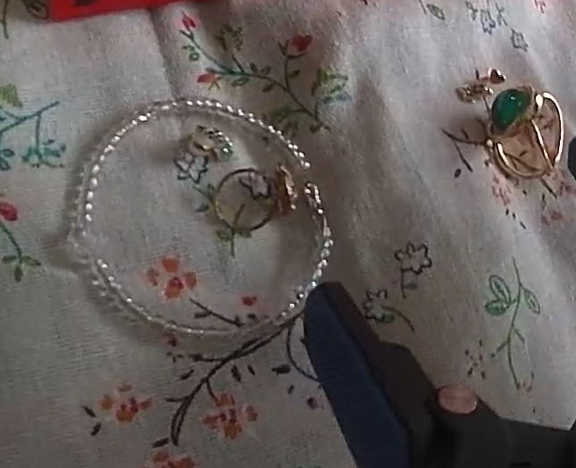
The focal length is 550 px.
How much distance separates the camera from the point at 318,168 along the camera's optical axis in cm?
14.4

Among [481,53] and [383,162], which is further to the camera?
[481,53]

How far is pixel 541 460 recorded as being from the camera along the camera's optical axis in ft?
0.248

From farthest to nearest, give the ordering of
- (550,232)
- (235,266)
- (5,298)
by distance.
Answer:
(550,232), (235,266), (5,298)

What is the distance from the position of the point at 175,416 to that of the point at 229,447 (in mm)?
14

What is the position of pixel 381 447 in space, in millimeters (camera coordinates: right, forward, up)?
(16, 82, -33)

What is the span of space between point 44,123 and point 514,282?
133 mm

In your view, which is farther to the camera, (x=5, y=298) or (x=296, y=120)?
(x=296, y=120)

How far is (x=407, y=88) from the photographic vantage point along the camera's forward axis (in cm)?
15.4

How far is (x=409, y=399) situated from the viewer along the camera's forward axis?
8.4 centimetres

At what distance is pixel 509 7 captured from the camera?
0.605 feet

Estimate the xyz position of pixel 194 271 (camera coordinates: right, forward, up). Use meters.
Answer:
(-0.022, 0.128, -0.009)

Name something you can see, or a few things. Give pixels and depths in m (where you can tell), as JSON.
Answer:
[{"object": "clear bead bracelet", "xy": [87, 203]}, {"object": "green stone", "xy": [511, 107], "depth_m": 0.152}, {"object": "gold ring", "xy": [254, 200]}]

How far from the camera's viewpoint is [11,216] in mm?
114

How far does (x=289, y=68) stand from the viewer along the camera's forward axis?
5.82 inches

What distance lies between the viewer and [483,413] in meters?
0.081

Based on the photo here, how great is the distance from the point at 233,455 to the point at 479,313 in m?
0.070

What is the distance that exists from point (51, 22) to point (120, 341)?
8.5cm
